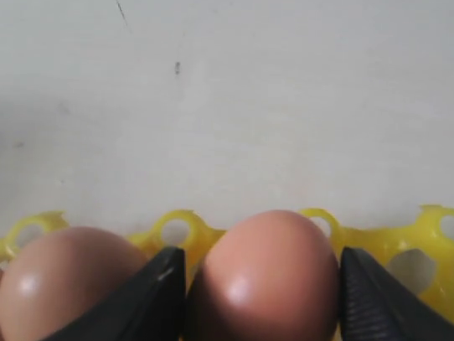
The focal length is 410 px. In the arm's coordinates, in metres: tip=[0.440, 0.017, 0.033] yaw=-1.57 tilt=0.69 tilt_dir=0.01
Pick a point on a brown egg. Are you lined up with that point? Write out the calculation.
Brown egg: at (264, 294)
Going straight down, the gripper lands at: (265, 276)
Offset right in the image ≈ -0.001 m
Offset up in the image ≈ -0.006 m
Image right, in the arm's axes = (cos(yaw), sin(yaw)) = (cos(-1.57), sin(-1.57)) = (0.001, -1.000)
Image up, in the arm's axes = (-sin(yaw), cos(yaw)) = (1.000, 0.001)
Move = offset right × image right + offset up × image up = -0.001 × (0.001, -1.000) + (-0.006) × (1.000, 0.001) = (-0.006, 0.001) m
Target = tip + move = (0.440, 0.017) + (-0.006, 0.001) = (0.434, 0.018) m
Distance to move = √((-0.006)² + 0.001²) = 0.006 m
Lined up (within 0.02 m)? 0.006 < 0.02, so yes
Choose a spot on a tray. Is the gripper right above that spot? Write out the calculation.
Tray: at (435, 235)
Going straight down, the gripper lands at: (265, 276)
Offset right in the image ≈ 0.069 m
Offset up in the image ≈ 0.020 m
Image right, in the arm's axes = (cos(yaw), sin(yaw)) = (cos(-1.57), sin(-1.57)) = (0.001, -1.000)
Image up, in the arm's axes = (-sin(yaw), cos(yaw)) = (1.000, 0.001)
Move = offset right × image right + offset up × image up = 0.069 × (0.001, -1.000) + 0.020 × (1.000, 0.001) = (0.020, -0.069) m
Target = tip + move = (0.440, 0.017) + (0.020, -0.069) = (0.460, -0.052) m
Distance to move = √(0.020² + (-0.069)²) = 0.072 m
Lined up (within 0.02 m)? 0.072 ≥ 0.02, so no
